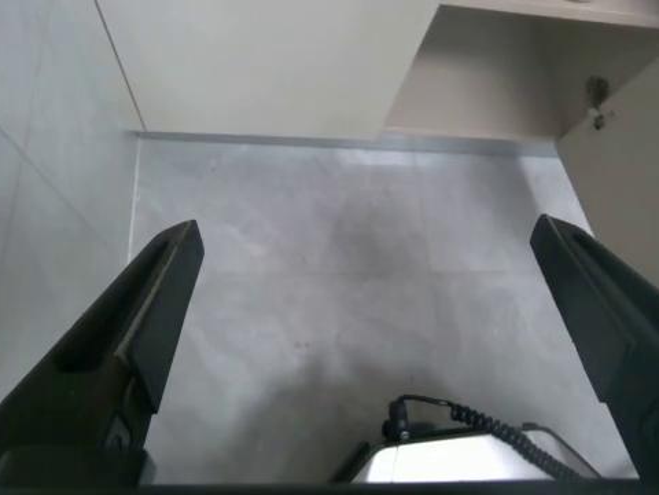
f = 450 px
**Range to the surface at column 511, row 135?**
877mm

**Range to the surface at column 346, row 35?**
580mm

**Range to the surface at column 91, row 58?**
585mm

